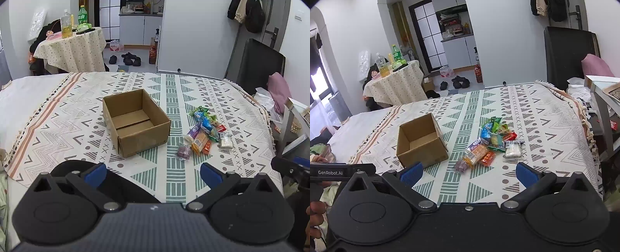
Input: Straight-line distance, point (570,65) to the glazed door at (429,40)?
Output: 324.2 centimetres
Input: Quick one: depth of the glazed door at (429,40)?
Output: 292.2 centimetres
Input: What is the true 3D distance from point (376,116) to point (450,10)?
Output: 258.8 centimetres
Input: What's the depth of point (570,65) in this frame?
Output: 62.4 centimetres
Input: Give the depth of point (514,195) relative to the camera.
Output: 33.0 centimetres
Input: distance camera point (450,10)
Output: 218.3 centimetres
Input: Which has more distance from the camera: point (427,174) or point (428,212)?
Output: point (427,174)
